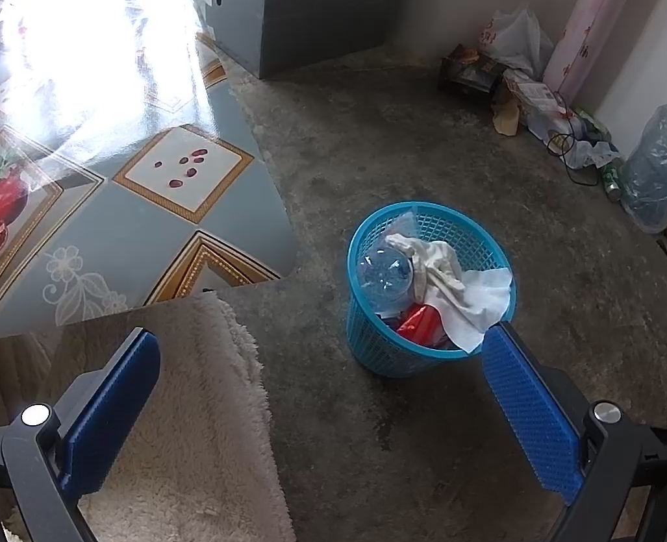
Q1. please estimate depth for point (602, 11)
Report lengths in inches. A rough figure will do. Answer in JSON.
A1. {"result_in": 35}

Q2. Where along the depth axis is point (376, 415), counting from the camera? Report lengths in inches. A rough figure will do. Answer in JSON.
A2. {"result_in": 25}

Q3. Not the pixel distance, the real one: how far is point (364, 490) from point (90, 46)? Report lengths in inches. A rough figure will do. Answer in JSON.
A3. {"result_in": 27}

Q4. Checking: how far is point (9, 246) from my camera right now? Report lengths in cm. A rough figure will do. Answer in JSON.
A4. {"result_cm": 17}

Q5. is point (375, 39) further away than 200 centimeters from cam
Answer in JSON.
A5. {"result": false}

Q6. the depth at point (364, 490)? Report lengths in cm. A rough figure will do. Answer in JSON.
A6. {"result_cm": 56}

